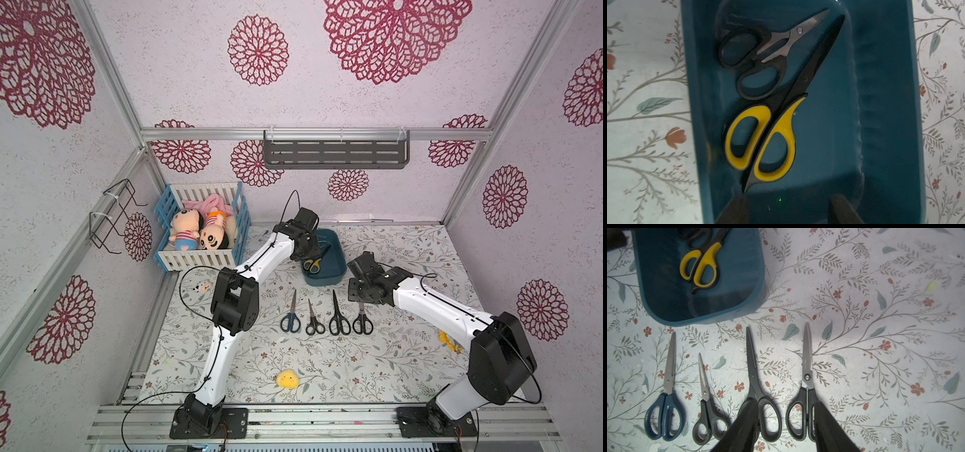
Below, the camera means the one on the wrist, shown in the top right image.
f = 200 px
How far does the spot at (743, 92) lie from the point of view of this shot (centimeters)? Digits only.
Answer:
17
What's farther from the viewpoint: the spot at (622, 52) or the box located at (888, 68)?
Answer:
box located at (888, 68)
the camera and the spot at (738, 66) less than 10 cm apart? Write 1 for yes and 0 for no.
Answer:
0
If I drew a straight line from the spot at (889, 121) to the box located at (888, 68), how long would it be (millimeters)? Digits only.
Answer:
46
